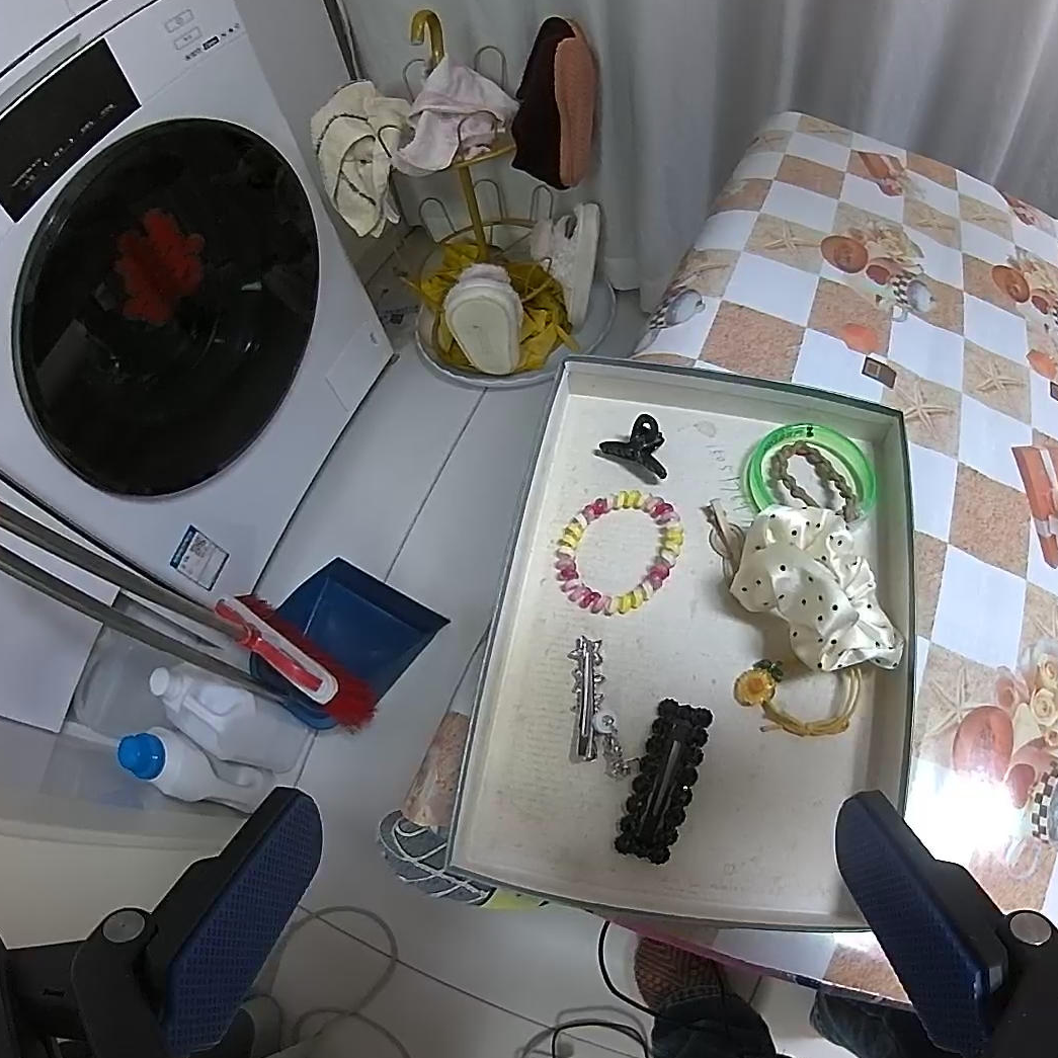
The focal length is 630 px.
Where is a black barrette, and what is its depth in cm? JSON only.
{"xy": [661, 780], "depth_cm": 29.7}
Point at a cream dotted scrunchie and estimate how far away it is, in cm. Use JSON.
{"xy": [814, 582], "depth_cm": 27.4}
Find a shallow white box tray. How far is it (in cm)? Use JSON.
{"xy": [530, 530], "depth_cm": 34.0}
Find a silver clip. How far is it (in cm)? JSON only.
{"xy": [587, 698], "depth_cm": 31.4}
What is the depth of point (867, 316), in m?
0.40
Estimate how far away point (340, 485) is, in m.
1.05
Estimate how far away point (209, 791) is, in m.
0.74
